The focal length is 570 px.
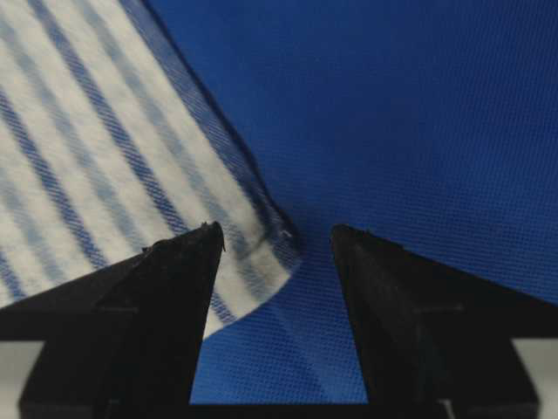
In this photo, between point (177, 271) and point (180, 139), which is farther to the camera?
point (180, 139)

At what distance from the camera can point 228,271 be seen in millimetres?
187

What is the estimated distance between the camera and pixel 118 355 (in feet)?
0.26

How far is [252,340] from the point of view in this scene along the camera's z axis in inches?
7.36

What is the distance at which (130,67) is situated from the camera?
0.20m

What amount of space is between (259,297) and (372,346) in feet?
0.23

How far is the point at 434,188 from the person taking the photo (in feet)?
0.64

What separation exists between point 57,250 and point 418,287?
13.5 cm

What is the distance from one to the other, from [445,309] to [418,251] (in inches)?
4.09

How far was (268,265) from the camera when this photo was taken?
0.19 meters

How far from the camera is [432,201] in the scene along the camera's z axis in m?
0.19

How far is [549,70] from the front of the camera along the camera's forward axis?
200mm

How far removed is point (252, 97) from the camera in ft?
0.65

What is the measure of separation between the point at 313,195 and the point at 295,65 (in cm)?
4.7

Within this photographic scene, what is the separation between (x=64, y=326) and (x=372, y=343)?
0.07 meters

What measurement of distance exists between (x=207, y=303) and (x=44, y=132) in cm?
10.2

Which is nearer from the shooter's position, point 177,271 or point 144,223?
point 177,271

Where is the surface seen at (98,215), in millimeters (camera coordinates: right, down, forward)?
(-60, -1, 193)

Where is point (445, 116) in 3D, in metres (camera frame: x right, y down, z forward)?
(0.060, -0.035, 0.198)

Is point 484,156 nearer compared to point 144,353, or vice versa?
point 144,353

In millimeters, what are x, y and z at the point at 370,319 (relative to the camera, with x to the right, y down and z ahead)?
(21, 22, 123)
